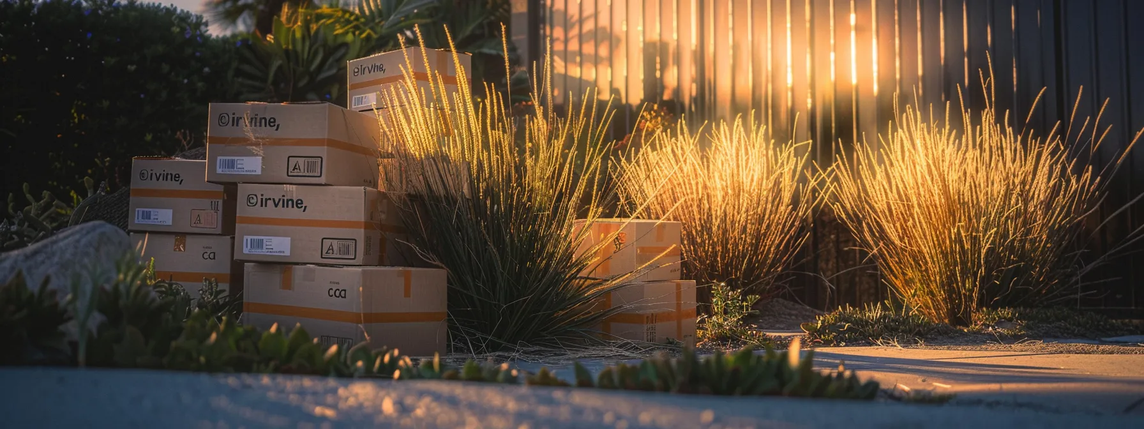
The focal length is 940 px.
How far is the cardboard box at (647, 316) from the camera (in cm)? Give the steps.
Edges: (596, 307), (696, 307)
Actual span ≈ 37.2 cm
Apparent span = 696 - 596 = 100 px
Depth = focal length · actual span / apparent span = 940 · 37.2 / 100 = 349.7 cm
